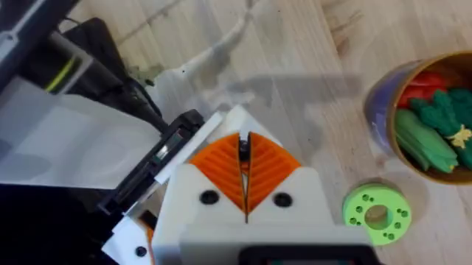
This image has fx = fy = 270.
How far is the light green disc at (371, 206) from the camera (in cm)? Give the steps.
Physical size ≈ 9.1 cm
Endpoints: (351, 192), (405, 231)
Size in the image = sqrt((405 - 351)^2 + (231 - 192)^2) = 67 px
Depth = focal length * physical size / size in the image = 270 * 9.1 / 67 = 36.7 cm
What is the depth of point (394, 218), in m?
0.373
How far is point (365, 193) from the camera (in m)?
0.372
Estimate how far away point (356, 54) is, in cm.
36.0
